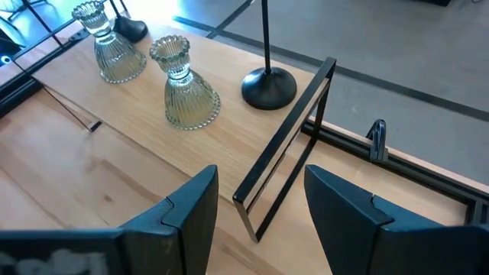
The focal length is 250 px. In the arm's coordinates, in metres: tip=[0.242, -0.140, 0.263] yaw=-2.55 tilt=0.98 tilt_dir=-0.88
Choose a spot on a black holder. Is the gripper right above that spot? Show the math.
Black holder: at (269, 87)
Going straight down, the gripper lands at: (283, 268)
Gap right in the picture ≈ 0.003 m
Gap up in the picture ≈ 0.169 m
Picture right, in the arm's axes = (cos(yaw), sin(yaw)) = (cos(-2.55), sin(-2.55)) = (-0.830, -0.558)
Picture up, in the arm's axes = (-sin(yaw), cos(yaw)) = (0.558, -0.830)
Move = gap right × picture right + gap up × picture up = 0.003 × (-0.830, -0.558) + 0.169 × (0.558, -0.830) = (0.092, -0.142) m
Target = tip + move = (0.242, -0.140) + (0.092, -0.142) = (0.334, -0.282) m
Distance to move = √(0.092² + (-0.142)²) = 0.169 m
Lined up (within 0.02 m)? 0.169 ≥ 0.02, so no
